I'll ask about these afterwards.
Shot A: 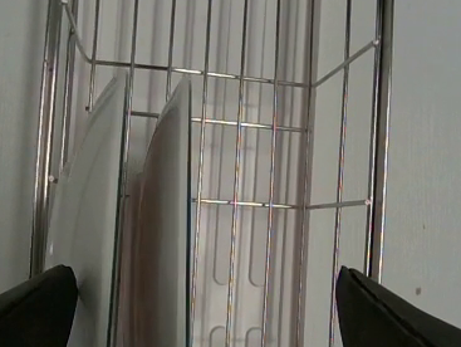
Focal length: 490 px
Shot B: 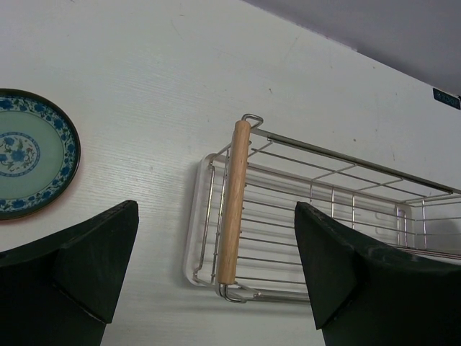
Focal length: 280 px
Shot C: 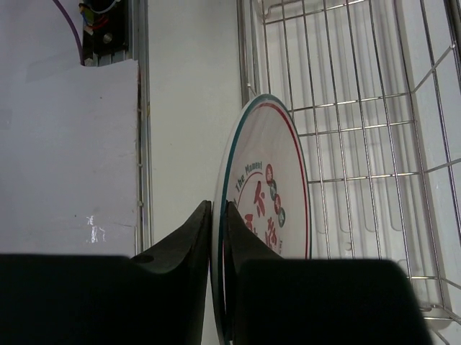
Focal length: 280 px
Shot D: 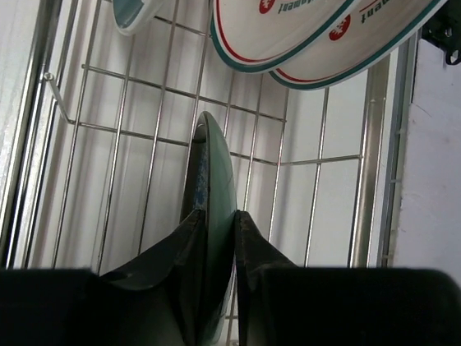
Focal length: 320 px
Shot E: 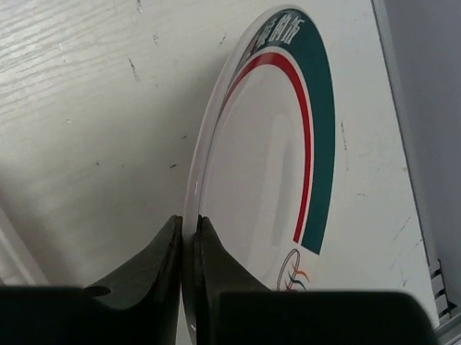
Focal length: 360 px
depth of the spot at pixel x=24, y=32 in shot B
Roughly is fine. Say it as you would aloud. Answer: fifteen inches
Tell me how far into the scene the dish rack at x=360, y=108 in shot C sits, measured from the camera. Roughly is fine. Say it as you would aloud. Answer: fourteen inches
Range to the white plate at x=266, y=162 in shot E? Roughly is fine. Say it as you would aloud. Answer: nine inches
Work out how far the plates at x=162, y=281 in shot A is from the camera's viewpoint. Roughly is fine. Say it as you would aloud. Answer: six inches
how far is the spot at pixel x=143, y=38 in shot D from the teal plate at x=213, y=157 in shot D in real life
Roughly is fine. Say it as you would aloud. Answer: seven inches
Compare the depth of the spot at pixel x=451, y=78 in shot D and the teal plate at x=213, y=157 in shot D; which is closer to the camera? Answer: the teal plate at x=213, y=157 in shot D
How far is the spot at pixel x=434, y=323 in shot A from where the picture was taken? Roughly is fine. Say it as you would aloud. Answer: four inches
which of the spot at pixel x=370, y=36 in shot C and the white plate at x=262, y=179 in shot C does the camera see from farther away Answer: the spot at pixel x=370, y=36 in shot C
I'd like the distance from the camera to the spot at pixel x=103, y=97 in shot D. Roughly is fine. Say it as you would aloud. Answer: ten inches
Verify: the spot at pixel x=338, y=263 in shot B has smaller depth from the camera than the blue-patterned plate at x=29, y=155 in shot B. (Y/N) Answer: Y
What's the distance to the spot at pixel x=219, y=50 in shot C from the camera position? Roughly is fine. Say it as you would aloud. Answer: seventeen inches
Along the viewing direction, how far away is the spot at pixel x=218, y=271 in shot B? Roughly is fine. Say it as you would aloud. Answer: nine inches
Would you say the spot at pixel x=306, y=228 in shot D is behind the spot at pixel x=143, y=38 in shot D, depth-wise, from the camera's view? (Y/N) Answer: Y
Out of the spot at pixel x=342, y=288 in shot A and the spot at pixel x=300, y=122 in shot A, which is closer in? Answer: the spot at pixel x=342, y=288 in shot A
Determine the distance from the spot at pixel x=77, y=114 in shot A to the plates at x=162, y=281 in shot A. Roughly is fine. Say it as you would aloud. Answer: ten inches
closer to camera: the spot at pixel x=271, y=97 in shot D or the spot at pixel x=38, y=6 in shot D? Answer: the spot at pixel x=38, y=6 in shot D
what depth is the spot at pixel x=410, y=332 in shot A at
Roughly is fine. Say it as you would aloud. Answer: four inches
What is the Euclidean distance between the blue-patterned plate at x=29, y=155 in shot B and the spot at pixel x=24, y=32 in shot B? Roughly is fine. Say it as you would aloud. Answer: seven inches
